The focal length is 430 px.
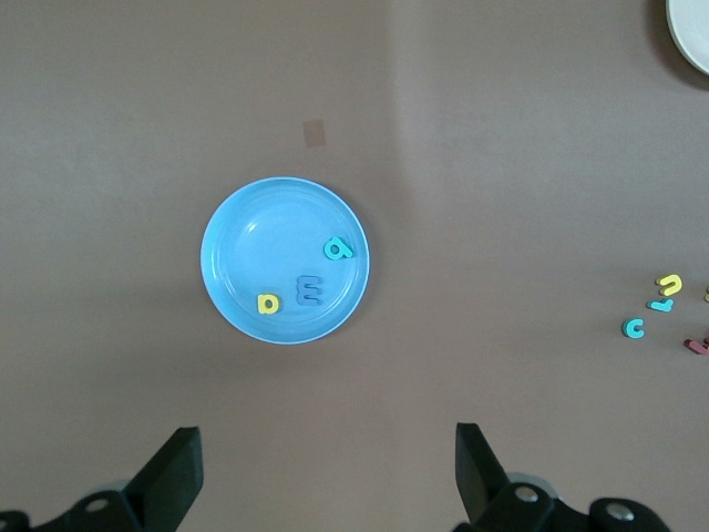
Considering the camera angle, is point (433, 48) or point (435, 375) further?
point (435, 375)

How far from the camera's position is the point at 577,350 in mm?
543

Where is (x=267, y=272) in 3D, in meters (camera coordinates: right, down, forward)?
(-0.110, 0.002, 0.523)

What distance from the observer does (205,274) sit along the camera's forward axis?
1.653 ft

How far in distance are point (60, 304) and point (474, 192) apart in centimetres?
53.1

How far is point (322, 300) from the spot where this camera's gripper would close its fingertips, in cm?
36.5

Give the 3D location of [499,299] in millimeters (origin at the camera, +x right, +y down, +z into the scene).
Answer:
(175, 36, 533)

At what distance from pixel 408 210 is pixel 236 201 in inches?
7.95

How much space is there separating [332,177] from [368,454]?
0.359m

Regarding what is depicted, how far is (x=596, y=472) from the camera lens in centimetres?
56.7

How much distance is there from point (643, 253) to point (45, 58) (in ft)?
2.451

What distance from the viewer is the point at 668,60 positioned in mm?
494

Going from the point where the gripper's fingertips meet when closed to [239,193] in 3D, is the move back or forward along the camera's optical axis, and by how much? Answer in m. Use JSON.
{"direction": "forward", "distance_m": 0.326}

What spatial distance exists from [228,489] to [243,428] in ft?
0.298

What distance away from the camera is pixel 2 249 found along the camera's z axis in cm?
52.4

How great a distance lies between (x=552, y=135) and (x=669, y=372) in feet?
1.116

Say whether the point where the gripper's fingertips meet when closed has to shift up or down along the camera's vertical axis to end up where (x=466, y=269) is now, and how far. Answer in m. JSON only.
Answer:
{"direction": "up", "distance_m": 0.063}

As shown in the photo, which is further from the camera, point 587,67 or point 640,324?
point 640,324

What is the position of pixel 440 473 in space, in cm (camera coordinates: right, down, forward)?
(10.9, 27.0, 56.7)

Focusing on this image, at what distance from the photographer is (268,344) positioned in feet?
1.775

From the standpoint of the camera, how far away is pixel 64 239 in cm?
52.2

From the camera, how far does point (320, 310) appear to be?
0.527 meters

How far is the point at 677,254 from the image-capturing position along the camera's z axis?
52.5 centimetres

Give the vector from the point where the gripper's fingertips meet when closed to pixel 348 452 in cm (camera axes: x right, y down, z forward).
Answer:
(-0.2, 17.7, 39.8)

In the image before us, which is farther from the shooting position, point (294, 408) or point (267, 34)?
point (294, 408)
